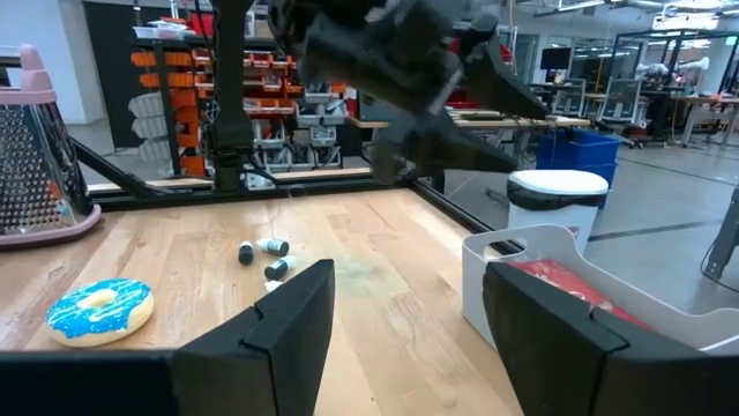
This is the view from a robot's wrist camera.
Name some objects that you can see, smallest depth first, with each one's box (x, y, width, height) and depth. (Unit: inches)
1. white plastic bin: [463, 225, 276, 130], 11.1 in
2. blue frosted donut: [46, 278, 108, 69], 13.2 in
3. small black-capped bottle: [264, 255, 32, 26], 17.5 in
4. small black-capped bottle: [238, 240, 16, 26], 19.0 in
5. metal box grater: [0, 45, 100, 205], 19.7 in
6. small black-capped bottle: [256, 239, 34, 18], 19.8 in
7. white trash can: [507, 170, 102, 83], 63.9 in
8. blue plastic bin: [537, 129, 83, 41], 103.8 in
9. computer monitor: [540, 47, 32, 22], 182.3 in
10. office chair: [597, 79, 46, 69], 187.0 in

